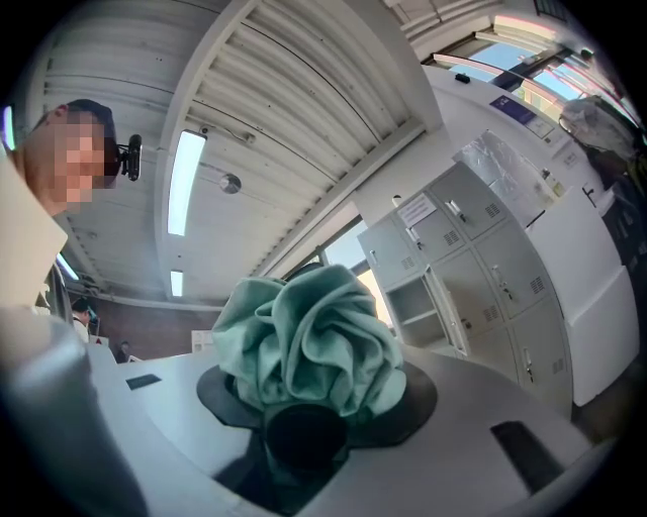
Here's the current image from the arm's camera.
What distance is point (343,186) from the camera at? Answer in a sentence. Point (343,186) sits 182.2 cm from the camera.
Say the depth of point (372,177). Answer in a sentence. The camera is separated from point (372,177) by 169.2 cm.
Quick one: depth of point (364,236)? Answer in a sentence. The distance from the camera to point (364,236) is 113.1 cm.
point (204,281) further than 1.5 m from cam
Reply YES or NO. YES
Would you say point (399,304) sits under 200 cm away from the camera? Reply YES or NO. YES
